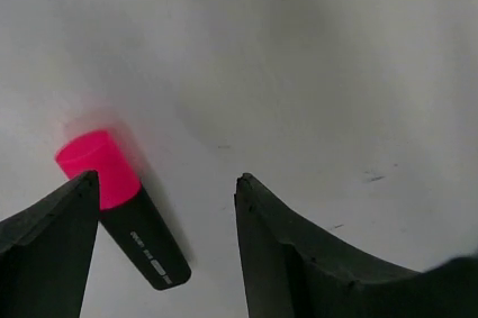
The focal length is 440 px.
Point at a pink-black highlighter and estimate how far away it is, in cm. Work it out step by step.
Pixel: (123, 211)
Edge pixels: (104, 228), (149, 196)
Apparent span = sqrt((149 - 104)^2 + (228 - 196)^2) = 55 px
Physical span: about 2.7 cm
Distance = focal length * physical span / apparent span = 440 * 2.7 / 55 = 21.6 cm
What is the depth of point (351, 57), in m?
0.186
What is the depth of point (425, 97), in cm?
20.0
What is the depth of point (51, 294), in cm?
9.8
